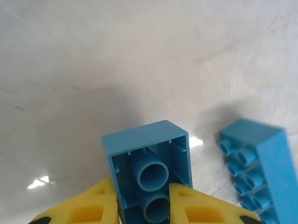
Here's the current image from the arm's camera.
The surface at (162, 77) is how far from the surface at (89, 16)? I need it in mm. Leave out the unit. 49
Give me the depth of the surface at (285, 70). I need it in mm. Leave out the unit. 141
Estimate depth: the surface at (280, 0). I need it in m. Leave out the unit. 0.132
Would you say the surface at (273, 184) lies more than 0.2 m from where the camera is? nope
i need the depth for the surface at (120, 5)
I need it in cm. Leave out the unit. 10.6
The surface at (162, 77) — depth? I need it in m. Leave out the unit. 0.117
